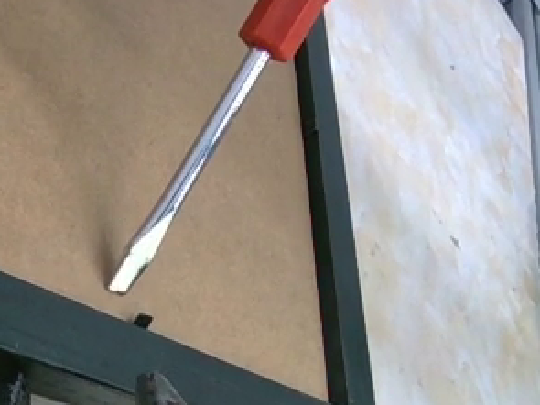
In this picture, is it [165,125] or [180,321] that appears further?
[165,125]

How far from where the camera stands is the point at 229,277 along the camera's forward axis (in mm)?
204

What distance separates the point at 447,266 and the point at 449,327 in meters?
0.03

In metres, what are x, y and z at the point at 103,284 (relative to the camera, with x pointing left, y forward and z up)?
(0.035, 0.165, -0.017)

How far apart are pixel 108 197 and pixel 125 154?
0.01m

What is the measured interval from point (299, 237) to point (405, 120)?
0.493 feet

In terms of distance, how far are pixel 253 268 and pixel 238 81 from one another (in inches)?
2.37

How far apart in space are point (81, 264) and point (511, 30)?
0.50m

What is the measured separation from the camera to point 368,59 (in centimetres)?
36.7

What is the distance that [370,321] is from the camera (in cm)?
27.7

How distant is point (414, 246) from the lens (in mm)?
330

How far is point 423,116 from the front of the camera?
0.39 meters

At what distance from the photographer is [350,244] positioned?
0.26 metres

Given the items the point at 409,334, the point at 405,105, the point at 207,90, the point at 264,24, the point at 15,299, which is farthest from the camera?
the point at 405,105

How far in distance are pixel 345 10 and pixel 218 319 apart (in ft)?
0.69

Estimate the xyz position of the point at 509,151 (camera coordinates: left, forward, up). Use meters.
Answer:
(-0.129, 0.489, 0.026)

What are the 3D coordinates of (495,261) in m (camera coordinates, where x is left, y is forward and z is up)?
(-0.101, 0.401, -0.029)

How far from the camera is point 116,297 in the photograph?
16.7 cm

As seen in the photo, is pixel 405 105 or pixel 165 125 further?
pixel 405 105

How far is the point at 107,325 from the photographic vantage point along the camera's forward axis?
156 millimetres

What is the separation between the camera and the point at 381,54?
383mm

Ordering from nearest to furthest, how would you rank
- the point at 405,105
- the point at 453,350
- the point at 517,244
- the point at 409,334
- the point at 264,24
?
1. the point at 264,24
2. the point at 409,334
3. the point at 453,350
4. the point at 405,105
5. the point at 517,244

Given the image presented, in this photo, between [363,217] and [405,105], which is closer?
[363,217]
